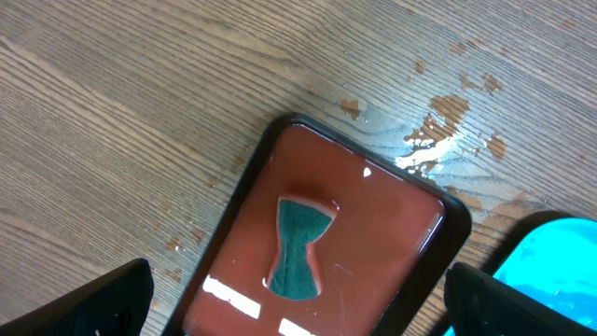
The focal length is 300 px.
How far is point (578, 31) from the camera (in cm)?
25.6
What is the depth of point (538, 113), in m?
0.266
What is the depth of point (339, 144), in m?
0.280
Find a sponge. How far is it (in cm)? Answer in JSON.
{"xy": [305, 216], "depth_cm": 26.4}
